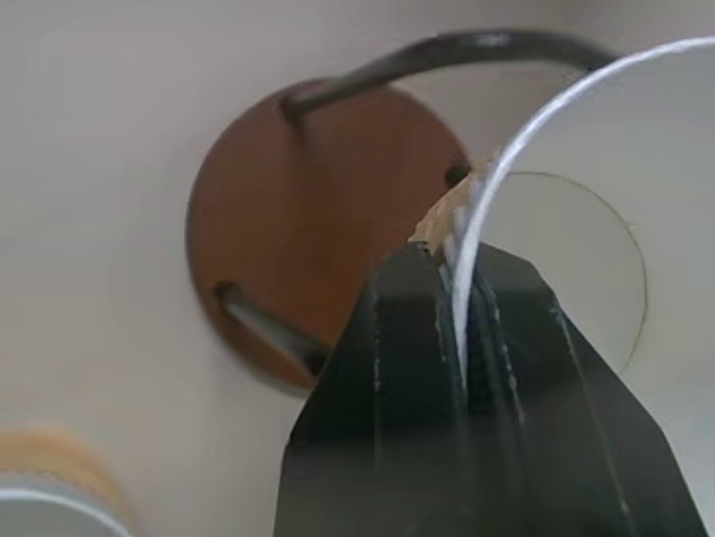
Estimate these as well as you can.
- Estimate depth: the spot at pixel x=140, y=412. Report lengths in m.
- 0.251 m
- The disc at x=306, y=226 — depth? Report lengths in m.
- 0.258 m
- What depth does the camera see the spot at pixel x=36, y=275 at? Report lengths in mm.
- 239 mm
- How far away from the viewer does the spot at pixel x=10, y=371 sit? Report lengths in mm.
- 238 mm
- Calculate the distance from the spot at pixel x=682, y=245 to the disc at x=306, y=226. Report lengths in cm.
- 13.9 cm
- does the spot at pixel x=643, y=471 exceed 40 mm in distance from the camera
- Yes
